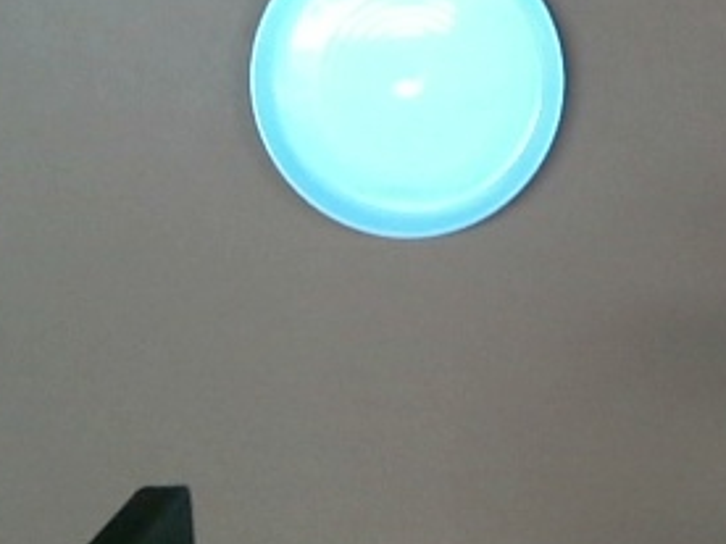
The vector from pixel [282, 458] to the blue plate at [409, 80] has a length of 9.9in.
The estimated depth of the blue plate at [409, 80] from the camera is 24.0in.
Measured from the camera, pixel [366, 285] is 25.4in away.
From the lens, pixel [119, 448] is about 27.3in away.
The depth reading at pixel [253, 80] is 24.2in.
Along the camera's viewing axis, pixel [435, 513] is 26.1in out.
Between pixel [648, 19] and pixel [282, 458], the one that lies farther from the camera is pixel [282, 458].
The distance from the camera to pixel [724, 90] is 22.9in.
